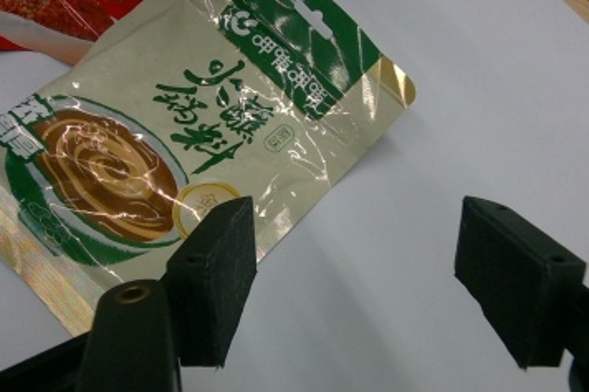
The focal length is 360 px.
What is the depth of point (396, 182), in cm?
19.0
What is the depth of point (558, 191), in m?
0.216
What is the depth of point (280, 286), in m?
0.151
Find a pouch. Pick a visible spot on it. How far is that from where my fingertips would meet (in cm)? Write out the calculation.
Where the fingertips would meet: pixel (355, 219), depth ~ 11.2 cm
Pouch: pixel (182, 124), depth ~ 15.4 cm
Ahead = object depth - fingertip depth = 15.4 - 11.2 = 4.2 cm
Right of the fingertips ~ -7.1 cm
Down from the fingertips ~ -3.8 cm
Distance = sqrt(ahead**2 + right**2 + down**2) = sqrt(4.2**2 + (-7.1)**2 + (-3.8)**2) = 9.1 cm
